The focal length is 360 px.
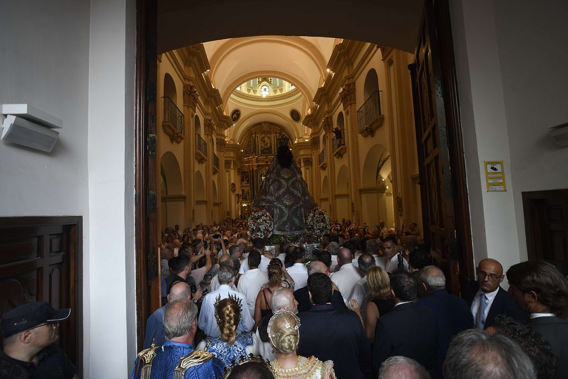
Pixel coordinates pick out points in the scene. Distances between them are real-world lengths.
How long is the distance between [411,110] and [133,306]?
8.22m

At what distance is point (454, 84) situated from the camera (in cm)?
342

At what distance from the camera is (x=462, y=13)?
3322 millimetres

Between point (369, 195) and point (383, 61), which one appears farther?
point (369, 195)

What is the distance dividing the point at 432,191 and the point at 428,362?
8.57ft

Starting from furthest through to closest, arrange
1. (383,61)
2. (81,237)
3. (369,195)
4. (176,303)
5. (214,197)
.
1. (214,197)
2. (369,195)
3. (383,61)
4. (81,237)
5. (176,303)

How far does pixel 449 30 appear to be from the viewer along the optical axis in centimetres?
352

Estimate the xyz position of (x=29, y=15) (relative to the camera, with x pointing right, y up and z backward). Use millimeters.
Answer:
(-1677, 1142, -2365)

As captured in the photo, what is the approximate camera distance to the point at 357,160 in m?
13.6

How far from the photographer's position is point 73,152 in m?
2.74

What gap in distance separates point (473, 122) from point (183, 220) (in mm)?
11035

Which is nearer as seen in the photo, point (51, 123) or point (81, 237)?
point (51, 123)

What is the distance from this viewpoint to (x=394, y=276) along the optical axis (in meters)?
2.34

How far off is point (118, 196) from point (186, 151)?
35.5 feet

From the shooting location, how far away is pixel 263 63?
76.0 feet

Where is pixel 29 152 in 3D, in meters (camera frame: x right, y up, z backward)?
(-1.62, 0.24, -2.28)

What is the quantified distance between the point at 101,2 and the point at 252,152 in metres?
33.9

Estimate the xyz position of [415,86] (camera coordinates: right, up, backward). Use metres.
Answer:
(1.89, 1.48, -5.17)

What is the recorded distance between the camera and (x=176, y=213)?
12.9m

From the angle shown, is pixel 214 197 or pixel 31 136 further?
pixel 214 197

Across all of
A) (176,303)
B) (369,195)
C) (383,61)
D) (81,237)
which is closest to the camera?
(176,303)

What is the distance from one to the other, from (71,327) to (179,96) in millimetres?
11408

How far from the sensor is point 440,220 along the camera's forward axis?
157 inches
